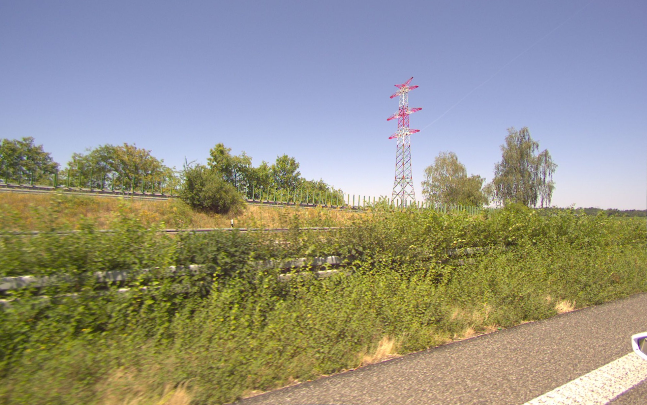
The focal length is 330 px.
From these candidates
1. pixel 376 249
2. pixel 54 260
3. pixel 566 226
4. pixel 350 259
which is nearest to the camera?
pixel 54 260

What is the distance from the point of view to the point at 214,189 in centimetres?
2594

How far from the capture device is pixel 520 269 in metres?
5.24

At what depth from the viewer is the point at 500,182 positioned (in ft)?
164

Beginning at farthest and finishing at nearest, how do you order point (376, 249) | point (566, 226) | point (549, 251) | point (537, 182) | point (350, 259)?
point (537, 182) > point (566, 226) > point (549, 251) > point (376, 249) > point (350, 259)

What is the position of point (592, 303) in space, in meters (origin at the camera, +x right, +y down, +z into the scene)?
(4.19, 1.49, 5.21)

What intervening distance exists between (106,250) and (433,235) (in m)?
4.62

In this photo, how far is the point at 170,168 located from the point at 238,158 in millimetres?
7901

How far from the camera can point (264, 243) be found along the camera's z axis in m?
4.47

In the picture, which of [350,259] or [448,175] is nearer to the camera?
[350,259]

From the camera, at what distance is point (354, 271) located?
15.5 feet

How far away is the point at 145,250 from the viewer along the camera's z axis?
11.9ft

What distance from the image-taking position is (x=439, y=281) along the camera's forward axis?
513 centimetres

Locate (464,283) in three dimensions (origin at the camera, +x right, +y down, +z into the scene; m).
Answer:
(2.08, 1.13, 4.99)

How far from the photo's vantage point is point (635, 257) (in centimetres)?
726

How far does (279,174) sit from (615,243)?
117ft

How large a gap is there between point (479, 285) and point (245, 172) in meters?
34.4

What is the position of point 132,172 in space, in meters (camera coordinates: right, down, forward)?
(-18.39, -2.99, 31.62)

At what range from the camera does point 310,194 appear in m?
40.4

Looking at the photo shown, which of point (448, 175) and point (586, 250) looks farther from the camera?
point (448, 175)

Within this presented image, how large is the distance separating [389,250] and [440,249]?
3.47ft

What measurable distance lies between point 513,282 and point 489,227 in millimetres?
1523

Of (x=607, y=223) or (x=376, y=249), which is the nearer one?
(x=376, y=249)
